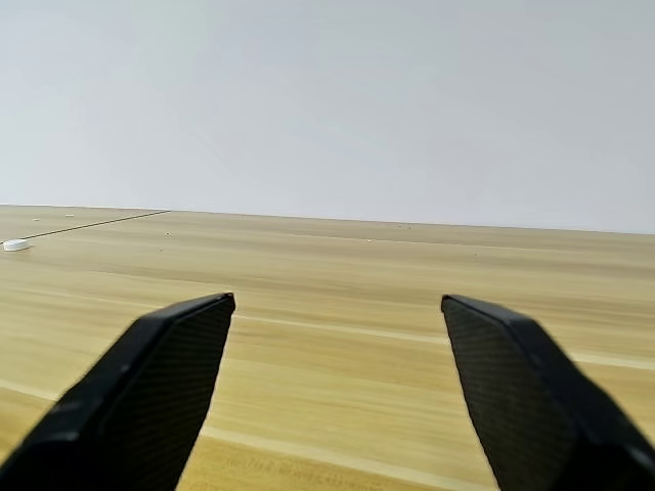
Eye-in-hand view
Give me the range from the camera to the small white disc at column 15, row 246. Give it in centimeters. Reply in plain English. Estimated at 43.8 centimeters.
Report the depth value at point column 452, row 15. Give it in centimeters. Reply in plain English. I'd estimate 44.7 centimeters.
For this image, determine the depth of point column 385, row 260. Give it in centimeters. Reply in plain English. Approximately 40.5 centimeters.
What is the distance between point column 171, row 385 and the small white disc at column 15, row 246, measured point to point? Give it in centimeters. Reply in plain English. I'd say 56.3 centimeters.
Is point column 248, row 193 more remote from the camera than point column 399, row 338? (Y/N) Y
What's the 3D distance point column 452, row 15 to point column 385, row 260? Give it in centimeters. Reply in plain English. About 37.3 centimeters apart.
